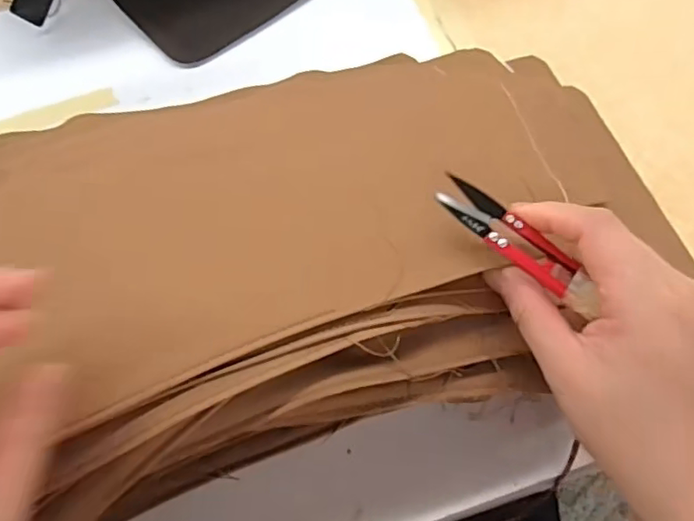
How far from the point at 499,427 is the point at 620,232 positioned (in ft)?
0.470

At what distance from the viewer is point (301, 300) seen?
11.02 inches

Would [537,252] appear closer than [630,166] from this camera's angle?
Yes

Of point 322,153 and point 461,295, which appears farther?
point 322,153

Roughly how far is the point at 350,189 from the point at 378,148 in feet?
0.122

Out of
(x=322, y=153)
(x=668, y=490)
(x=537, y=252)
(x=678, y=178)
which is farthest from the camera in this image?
(x=678, y=178)

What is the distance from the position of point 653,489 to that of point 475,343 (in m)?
0.096

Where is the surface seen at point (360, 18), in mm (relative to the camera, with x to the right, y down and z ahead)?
(10, -190, 472)

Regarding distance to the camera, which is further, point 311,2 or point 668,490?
point 311,2

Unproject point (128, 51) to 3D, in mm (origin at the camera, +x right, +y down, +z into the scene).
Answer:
(-169, -161, 465)

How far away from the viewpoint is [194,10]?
0.469 m

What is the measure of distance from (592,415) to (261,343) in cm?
14.8

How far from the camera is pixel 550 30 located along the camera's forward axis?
1.548 ft

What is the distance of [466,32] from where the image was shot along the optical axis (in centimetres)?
47.0

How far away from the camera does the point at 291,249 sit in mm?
297

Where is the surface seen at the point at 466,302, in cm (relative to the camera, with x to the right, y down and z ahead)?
(5.9, 2.1, 29.6)

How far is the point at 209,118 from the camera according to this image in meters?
0.377

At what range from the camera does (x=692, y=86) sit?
0.446 meters

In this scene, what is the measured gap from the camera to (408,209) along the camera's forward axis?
309mm

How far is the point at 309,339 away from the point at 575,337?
0.119m

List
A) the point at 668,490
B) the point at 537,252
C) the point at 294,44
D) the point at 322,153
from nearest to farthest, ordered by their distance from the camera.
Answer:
the point at 668,490, the point at 537,252, the point at 322,153, the point at 294,44

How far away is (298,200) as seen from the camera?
0.318m

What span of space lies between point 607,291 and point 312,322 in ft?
0.419
